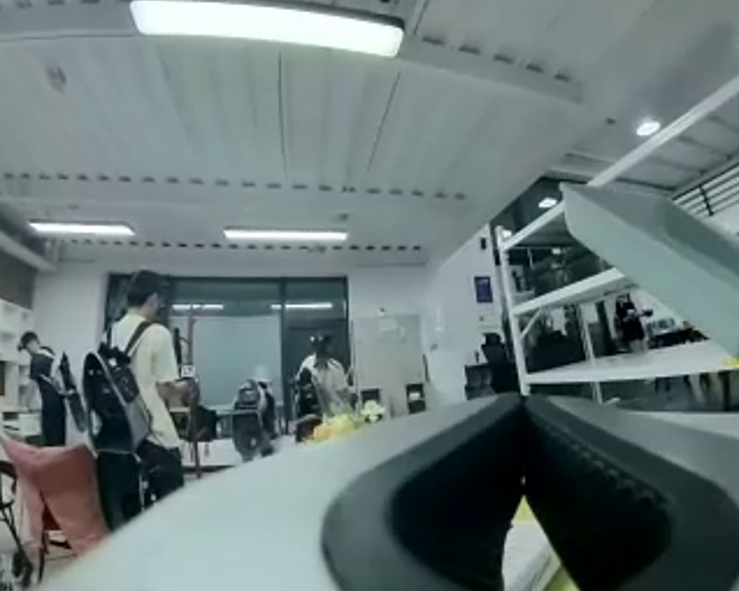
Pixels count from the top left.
Prompt: What's nearer the camera in this picture, point (270, 350) or point (665, 45)?
Response: point (665, 45)

Prompt: distance camera point (649, 168)
Response: 1.12 meters

Prompt: Tell me how far into the scene point (379, 252) sits, measured from the camera.
Response: 5.33 meters

Prompt: What's the camera's distance to point (342, 278)?
Response: 5.48 meters

Prompt: How far is point (424, 105) from me, looking through this camera?
Response: 2.26 meters

Prompt: How far off is point (665, 45) from point (270, 350)?
Response: 5.49 meters

Prompt: Distance between point (424, 105) and point (379, 252) please
Response: 3.15 meters

